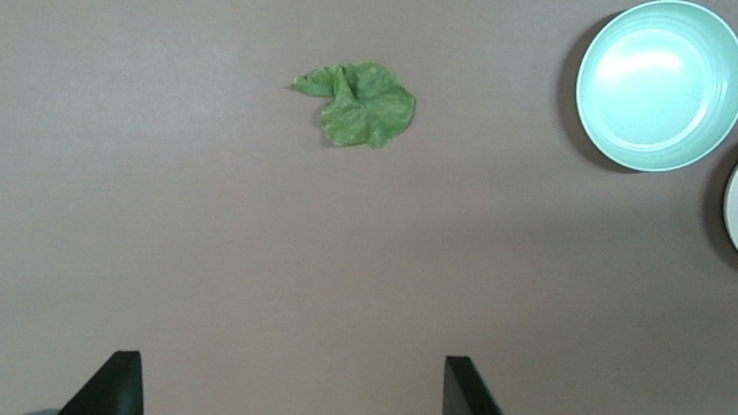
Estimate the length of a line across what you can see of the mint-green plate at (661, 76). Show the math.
Real size ≈ 19.8 cm
Edge pixels: (661, 0), (661, 170)
Size in the image = 170 - 0 = 170 px
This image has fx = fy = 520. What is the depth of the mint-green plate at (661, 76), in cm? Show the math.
Distance from the camera = focal length · real size / size in the image = 520 · 19.8 / 170 = 60.6 cm
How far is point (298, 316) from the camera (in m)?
0.671
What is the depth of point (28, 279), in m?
0.669
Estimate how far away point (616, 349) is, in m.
0.670
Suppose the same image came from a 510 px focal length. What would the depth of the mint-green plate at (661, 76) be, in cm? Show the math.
Distance from the camera = focal length · real size / size in the image = 510 · 19.8 / 170 = 59.4 cm
